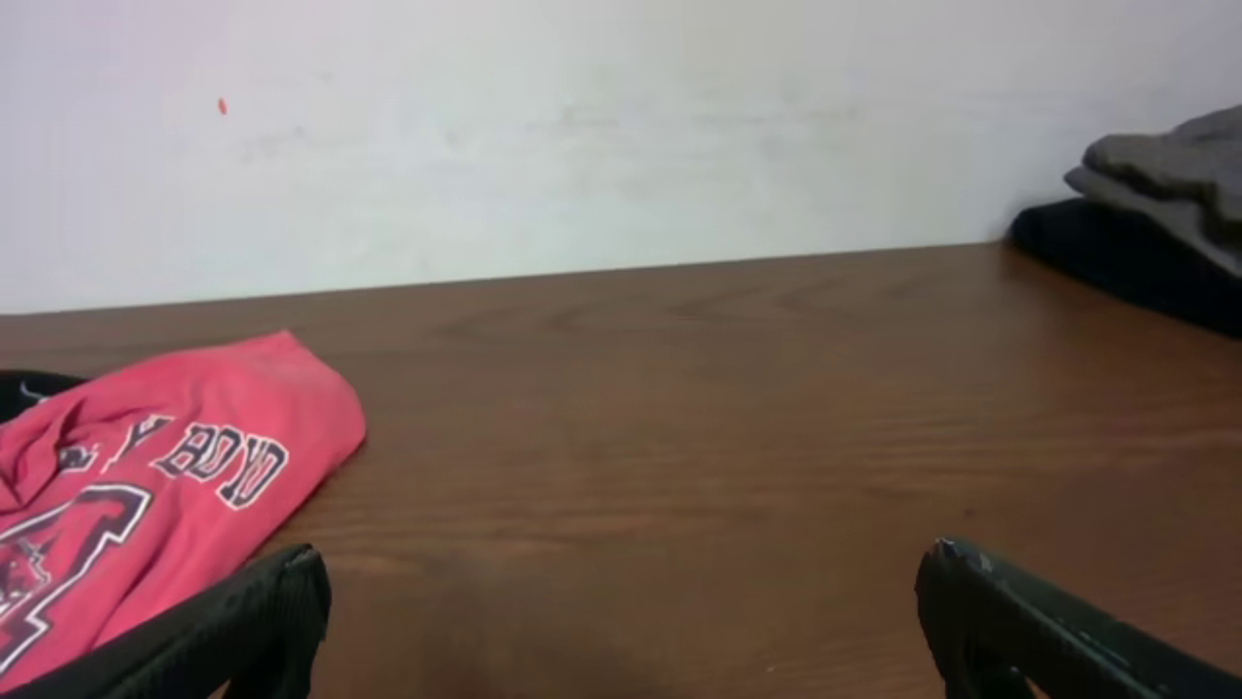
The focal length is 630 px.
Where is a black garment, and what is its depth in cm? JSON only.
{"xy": [1101, 243], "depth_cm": 58.8}
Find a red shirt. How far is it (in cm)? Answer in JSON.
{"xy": [162, 463], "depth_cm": 35.2}
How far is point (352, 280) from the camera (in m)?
0.597
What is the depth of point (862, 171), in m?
0.634
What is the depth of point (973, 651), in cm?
8.1
